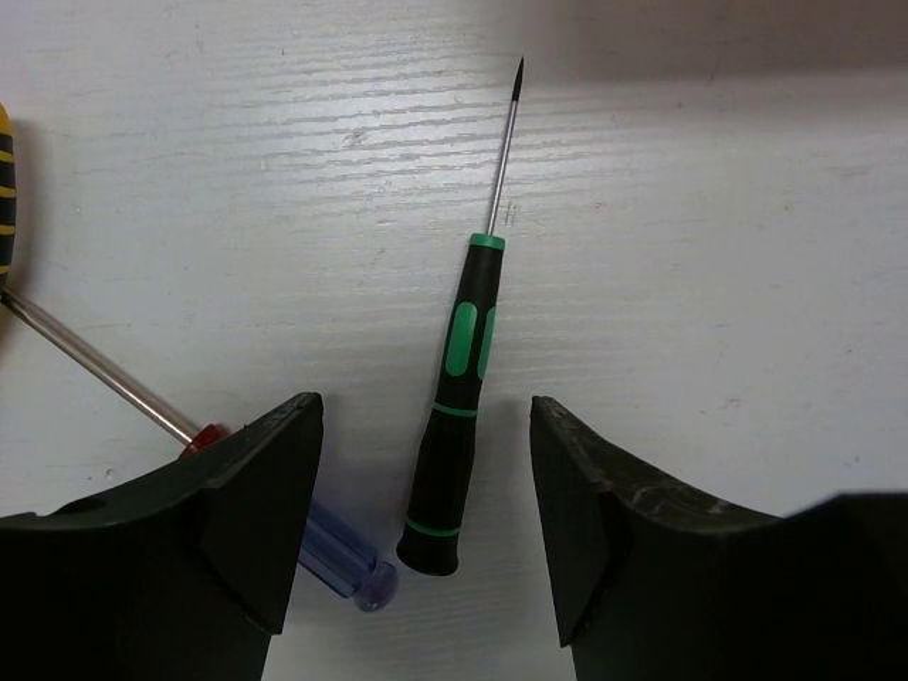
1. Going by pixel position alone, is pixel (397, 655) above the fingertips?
no
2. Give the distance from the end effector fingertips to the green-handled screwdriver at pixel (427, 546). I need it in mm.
approximately 43 mm
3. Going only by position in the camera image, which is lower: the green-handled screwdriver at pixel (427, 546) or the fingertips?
the green-handled screwdriver at pixel (427, 546)
